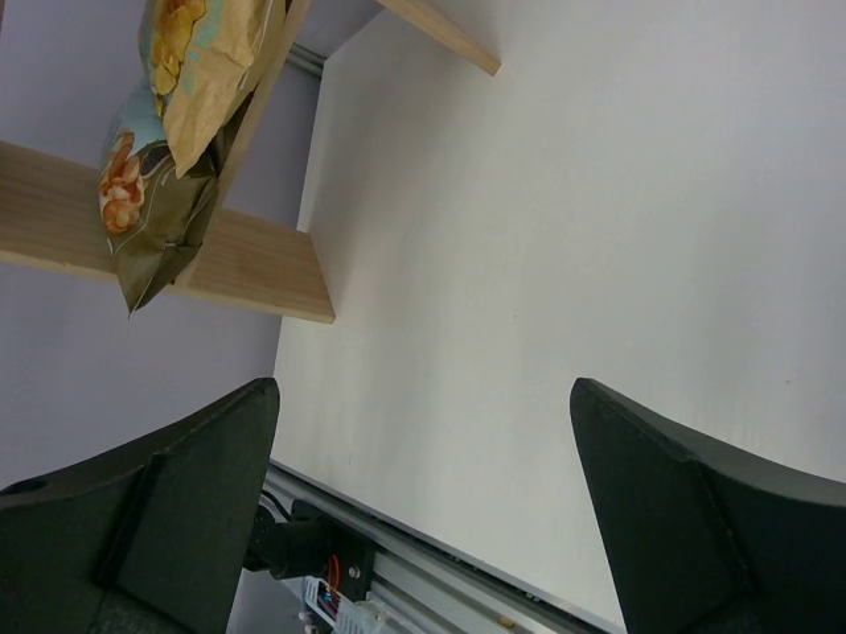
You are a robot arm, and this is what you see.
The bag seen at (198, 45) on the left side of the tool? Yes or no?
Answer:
Yes
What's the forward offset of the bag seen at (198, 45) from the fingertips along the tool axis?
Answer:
The bag seen at (198, 45): 37.6 centimeters.
